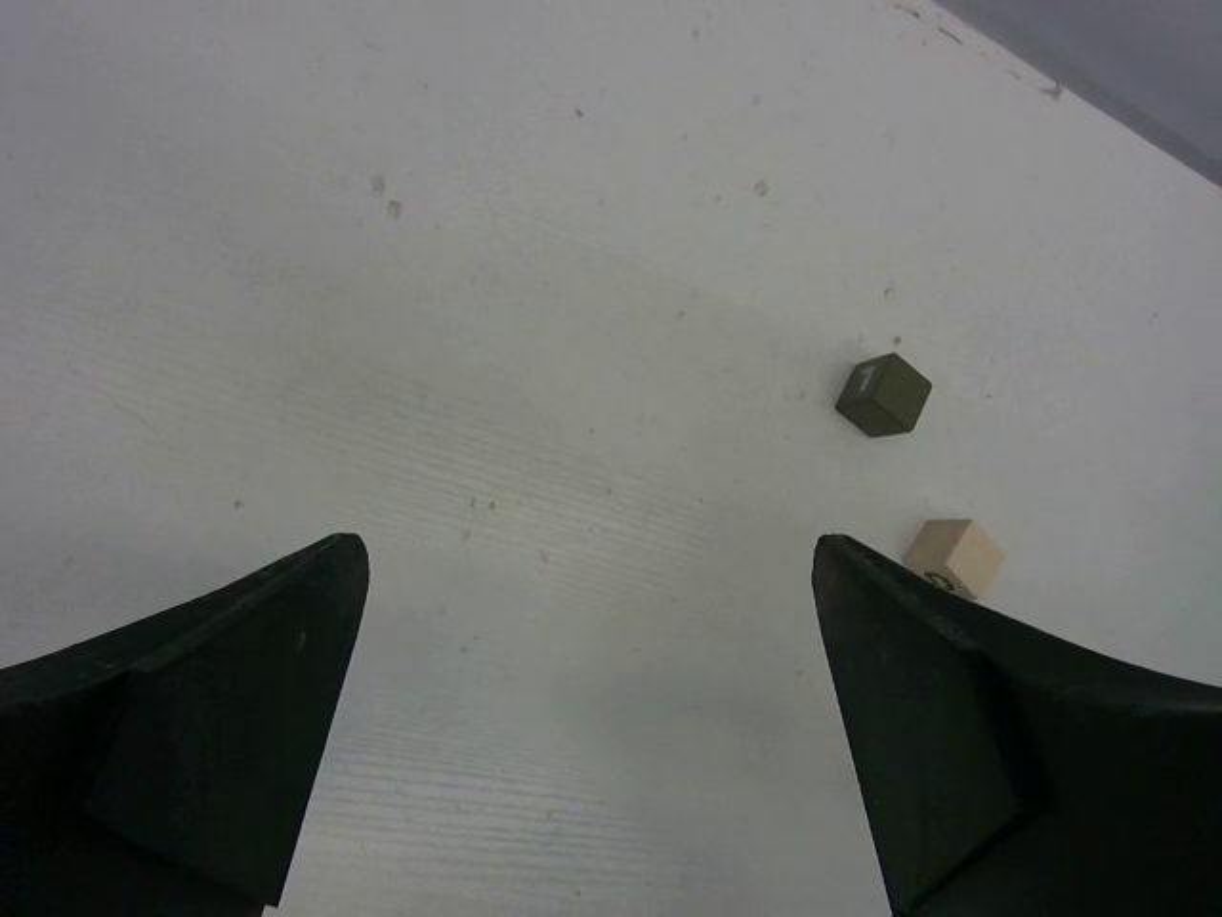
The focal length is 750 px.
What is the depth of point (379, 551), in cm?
29.4
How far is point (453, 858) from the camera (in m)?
0.294
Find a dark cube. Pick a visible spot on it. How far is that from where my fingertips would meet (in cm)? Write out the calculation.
Where the fingertips would meet: pixel (582, 587), depth ≈ 14.8 cm
Dark cube: pixel (883, 394), depth ≈ 36.0 cm
Ahead = object depth − fingertip depth = 36.0 − 14.8 = 21.2 cm
Right of the fingertips ≈ 13.4 cm
Down from the fingertips ≈ -5.8 cm
Total distance = √(ahead² + right² + down²) = √(21.2² + 13.4² + (-5.8)²) = 25.7 cm
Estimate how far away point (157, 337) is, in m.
0.271
